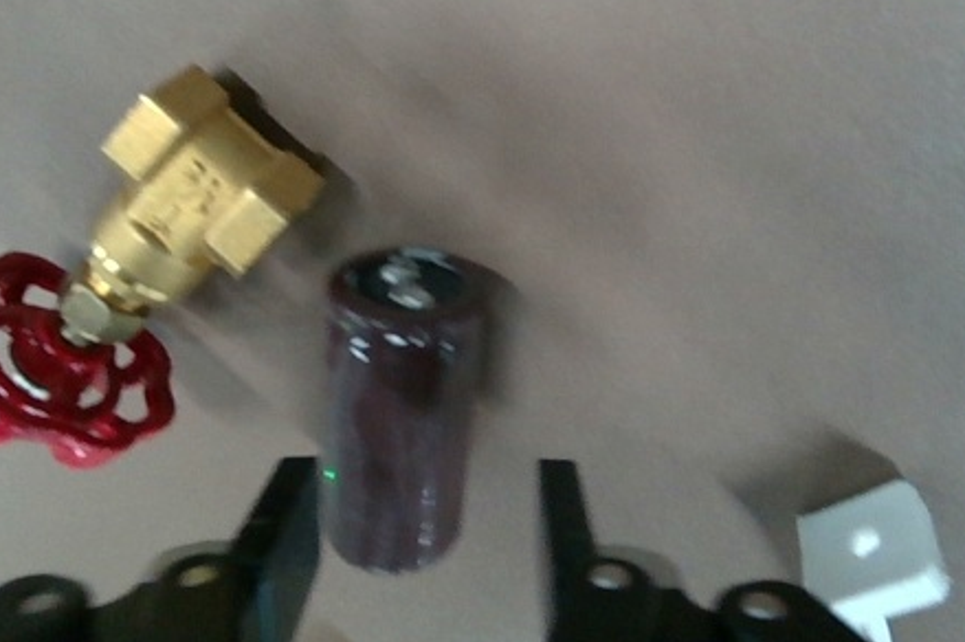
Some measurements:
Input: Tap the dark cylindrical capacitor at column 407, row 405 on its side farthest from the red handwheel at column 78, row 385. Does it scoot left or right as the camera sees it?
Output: Left
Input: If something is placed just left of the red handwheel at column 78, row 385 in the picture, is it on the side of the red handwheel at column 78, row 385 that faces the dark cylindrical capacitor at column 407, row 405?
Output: No
